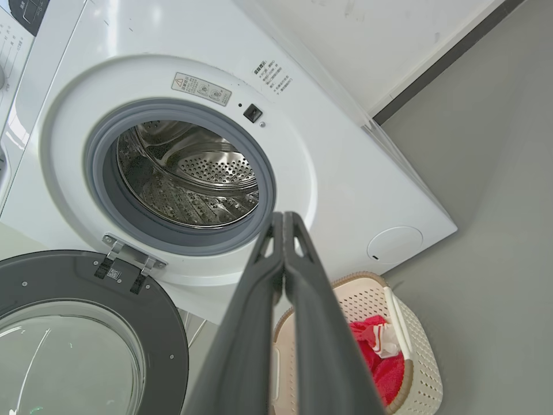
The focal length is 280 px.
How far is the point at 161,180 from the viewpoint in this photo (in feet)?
2.894

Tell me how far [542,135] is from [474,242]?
0.865ft

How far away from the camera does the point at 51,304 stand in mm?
495

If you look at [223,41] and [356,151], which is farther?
[356,151]

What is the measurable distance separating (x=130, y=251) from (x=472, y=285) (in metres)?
0.687

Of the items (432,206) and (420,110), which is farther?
(420,110)

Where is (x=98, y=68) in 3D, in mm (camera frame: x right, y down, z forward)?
(-244, -191, 386)

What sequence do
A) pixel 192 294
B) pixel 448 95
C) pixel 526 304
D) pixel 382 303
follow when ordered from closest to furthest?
pixel 526 304
pixel 382 303
pixel 192 294
pixel 448 95

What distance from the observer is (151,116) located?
42.9 cm

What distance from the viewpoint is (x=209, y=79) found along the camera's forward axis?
400mm

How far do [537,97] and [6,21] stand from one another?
0.978 meters

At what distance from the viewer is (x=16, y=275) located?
47.8cm

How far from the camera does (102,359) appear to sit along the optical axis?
0.515 m

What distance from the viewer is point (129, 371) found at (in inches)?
21.11

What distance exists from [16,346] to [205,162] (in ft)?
2.025

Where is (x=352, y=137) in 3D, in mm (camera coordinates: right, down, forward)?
(116, -107, 434)

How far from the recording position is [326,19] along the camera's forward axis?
840mm

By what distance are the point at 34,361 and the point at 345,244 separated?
584 millimetres

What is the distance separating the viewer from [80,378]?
48.9cm

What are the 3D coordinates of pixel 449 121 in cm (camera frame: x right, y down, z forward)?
(48.4, -24.1, 78.6)

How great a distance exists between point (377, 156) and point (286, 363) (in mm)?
458

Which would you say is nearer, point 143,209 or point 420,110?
point 143,209

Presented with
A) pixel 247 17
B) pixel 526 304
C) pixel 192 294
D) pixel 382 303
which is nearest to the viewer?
pixel 247 17
